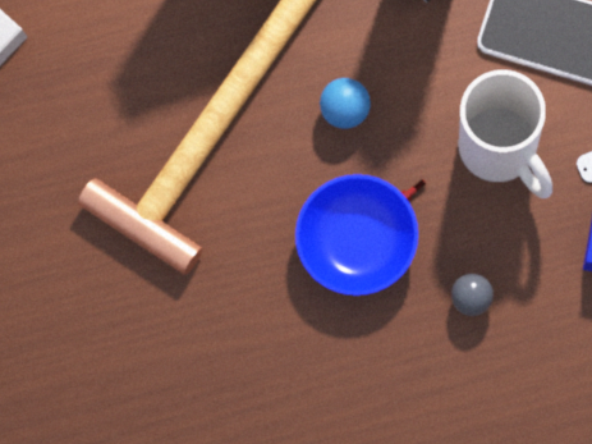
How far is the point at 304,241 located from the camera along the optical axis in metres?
1.43

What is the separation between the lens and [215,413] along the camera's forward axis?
1.42m

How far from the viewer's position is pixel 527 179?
1.41 metres

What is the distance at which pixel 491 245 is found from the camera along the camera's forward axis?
56.46 inches

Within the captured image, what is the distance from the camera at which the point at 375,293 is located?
1433mm

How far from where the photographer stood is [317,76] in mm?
1476
